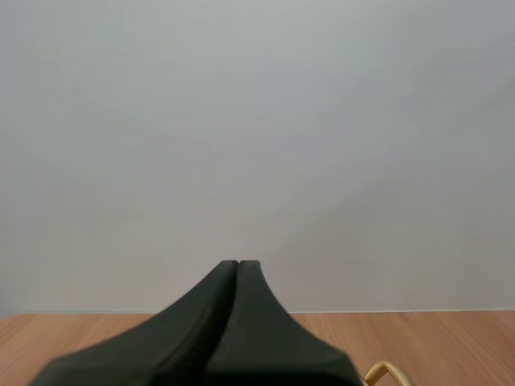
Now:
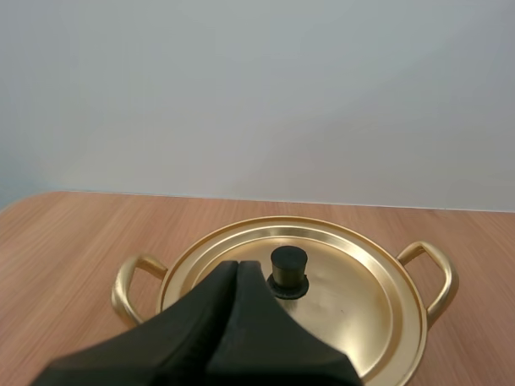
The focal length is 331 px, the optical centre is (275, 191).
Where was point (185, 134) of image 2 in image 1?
[162, 251]
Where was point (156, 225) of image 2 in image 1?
hidden
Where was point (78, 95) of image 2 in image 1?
[60, 219]
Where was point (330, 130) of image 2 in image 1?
[298, 242]
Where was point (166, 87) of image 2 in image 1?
[145, 209]
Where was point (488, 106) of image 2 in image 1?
[436, 216]
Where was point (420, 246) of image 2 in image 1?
[384, 366]
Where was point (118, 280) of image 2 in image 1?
out of view
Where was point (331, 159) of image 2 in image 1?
[301, 268]
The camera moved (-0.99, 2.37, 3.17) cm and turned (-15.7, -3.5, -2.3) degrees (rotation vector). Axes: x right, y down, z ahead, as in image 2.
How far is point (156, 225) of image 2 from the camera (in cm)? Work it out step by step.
In image 1: hidden, so can't triangulate
Depth ≈ 39.1 cm
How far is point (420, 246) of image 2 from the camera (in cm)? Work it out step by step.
In image 1: (384, 366)
Lens distortion: small
Without the rotation = (384, 366) rotated by (15.7, 3.5, 2.3) degrees = (390, 269)
Parallax in x = 390 − 420 = -30 px
Pixels from centre = 390 − 275 = 115 px
Depth = (focal length × move right − pixels from centre × move ahead) ÷ parallax = (331 × (-0.99) − 115 × 3.17) ÷ (-30) = (-327.69 − 364.55) ÷ (-30) = -692.24 ÷ (-30) = 23.1 cm
